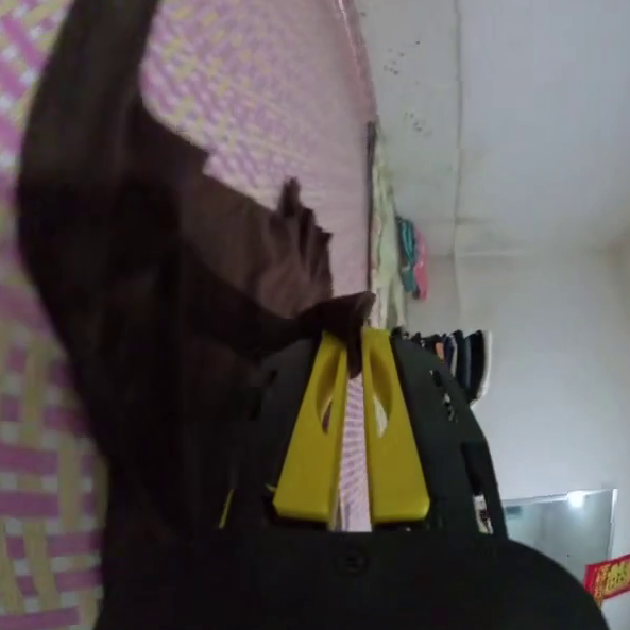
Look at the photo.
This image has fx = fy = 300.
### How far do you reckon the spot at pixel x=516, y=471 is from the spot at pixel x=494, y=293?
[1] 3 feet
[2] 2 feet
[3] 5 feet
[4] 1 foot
[3]

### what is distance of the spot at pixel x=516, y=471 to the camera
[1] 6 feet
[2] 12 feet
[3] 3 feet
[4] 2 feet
[1]

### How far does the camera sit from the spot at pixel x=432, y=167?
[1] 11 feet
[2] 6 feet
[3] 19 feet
[2]

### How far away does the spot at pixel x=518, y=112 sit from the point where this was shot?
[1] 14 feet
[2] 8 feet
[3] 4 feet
[3]

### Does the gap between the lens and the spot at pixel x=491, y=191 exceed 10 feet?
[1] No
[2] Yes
[1]

